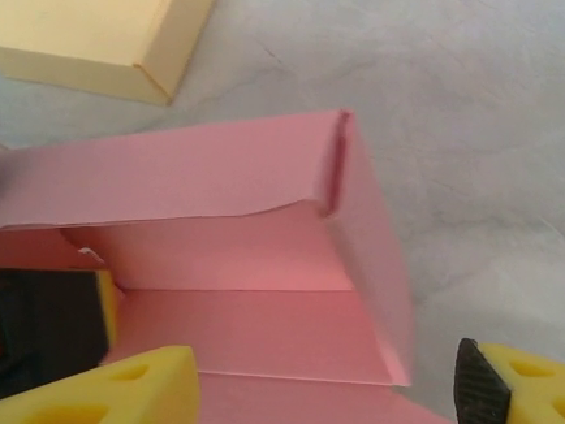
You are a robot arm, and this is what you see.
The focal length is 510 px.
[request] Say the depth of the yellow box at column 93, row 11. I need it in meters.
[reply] 0.329 m.
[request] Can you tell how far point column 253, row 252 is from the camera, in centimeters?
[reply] 21.7 cm.
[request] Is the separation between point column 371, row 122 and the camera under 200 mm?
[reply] No.
